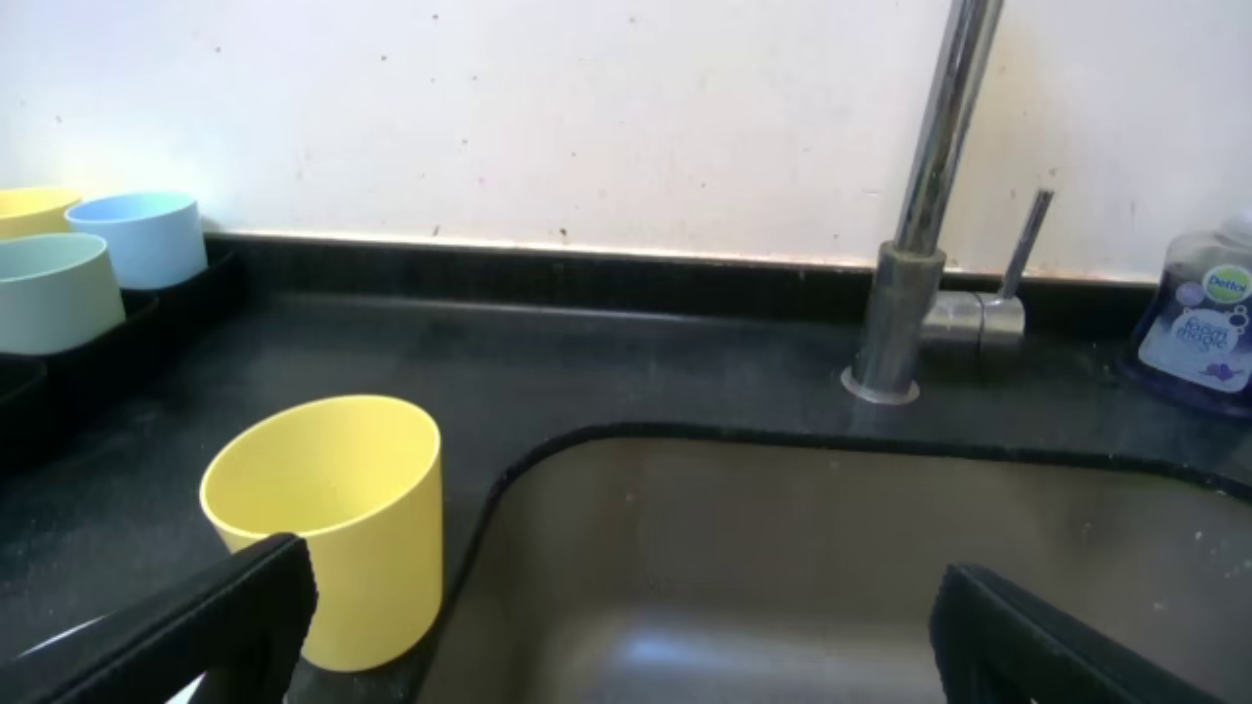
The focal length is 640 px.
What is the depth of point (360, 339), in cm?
46.4
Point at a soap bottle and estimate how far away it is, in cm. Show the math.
Position in the image: (1196, 321)
Endpoints: (1187, 235), (1187, 403)
Size in pixels = 403 - 235 = 168 px
Actual size ≈ 10.6 cm
Depth = focal length · actual size / size in pixels = 640 · 10.6 / 168 = 40.4 cm
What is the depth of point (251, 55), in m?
0.453
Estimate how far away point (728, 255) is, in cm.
48.9
